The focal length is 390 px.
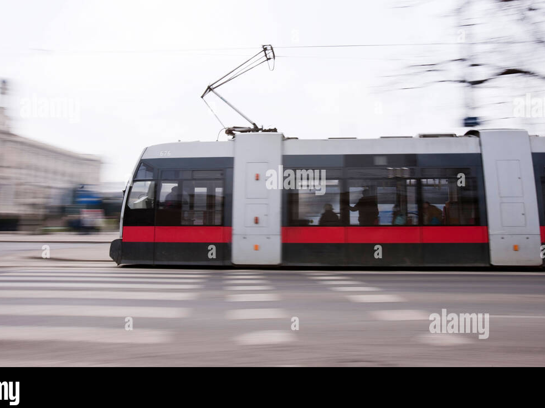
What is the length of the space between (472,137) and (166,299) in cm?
809

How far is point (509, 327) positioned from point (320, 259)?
18.8ft

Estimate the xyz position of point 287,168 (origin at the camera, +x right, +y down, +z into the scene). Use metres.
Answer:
(0.39, -0.88, 9.73)

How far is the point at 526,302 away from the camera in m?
5.11

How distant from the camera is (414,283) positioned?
22.6ft

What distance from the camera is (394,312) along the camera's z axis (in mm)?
4551

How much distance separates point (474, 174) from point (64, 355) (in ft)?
29.6

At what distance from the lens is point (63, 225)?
3121 cm

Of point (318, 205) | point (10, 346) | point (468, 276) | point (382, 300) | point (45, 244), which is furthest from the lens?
point (45, 244)

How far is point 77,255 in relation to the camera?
13.2m

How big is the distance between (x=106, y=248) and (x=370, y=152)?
1184cm

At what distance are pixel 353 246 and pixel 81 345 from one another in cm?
691

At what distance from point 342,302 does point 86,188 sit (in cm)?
3142

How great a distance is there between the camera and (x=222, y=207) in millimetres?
9763

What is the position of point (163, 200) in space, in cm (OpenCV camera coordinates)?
(-272, -8, 1001)

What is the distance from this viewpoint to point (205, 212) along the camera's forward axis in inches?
387

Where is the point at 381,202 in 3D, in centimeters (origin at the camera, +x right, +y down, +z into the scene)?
(263, -5, 930)

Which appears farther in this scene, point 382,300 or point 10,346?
point 382,300

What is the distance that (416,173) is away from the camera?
9.25 metres

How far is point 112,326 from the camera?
4044mm

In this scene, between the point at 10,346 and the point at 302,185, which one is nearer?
the point at 10,346

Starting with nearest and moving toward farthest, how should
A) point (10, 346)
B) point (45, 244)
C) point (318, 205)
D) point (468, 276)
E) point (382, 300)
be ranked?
point (10, 346) < point (382, 300) < point (468, 276) < point (318, 205) < point (45, 244)
